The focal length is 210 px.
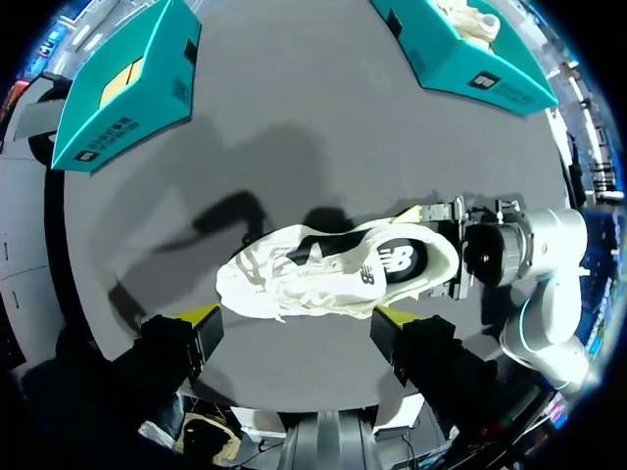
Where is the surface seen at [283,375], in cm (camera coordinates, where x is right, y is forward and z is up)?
(-4.2, 31.9, -26.2)

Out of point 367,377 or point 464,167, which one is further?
point 367,377

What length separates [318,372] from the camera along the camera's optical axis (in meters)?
0.314

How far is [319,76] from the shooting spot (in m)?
0.255

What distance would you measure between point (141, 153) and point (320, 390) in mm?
574

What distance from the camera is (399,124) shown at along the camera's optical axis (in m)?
0.260

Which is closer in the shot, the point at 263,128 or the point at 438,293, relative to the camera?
the point at 438,293

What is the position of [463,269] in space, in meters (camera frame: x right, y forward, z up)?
(0.198, 0.203, -0.045)

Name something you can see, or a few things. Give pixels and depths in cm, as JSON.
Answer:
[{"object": "shoe", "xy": [333, 269], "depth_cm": 20.1}]

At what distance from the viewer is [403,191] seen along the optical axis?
27.2cm

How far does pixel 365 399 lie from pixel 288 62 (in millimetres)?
650

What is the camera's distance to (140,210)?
29.4 centimetres

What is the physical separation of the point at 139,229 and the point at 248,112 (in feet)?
0.949

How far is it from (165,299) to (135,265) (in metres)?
0.096

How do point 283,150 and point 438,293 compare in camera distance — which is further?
point 283,150

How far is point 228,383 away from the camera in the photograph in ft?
1.083

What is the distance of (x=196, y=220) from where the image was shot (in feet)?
0.955

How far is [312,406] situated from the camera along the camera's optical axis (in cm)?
32.8
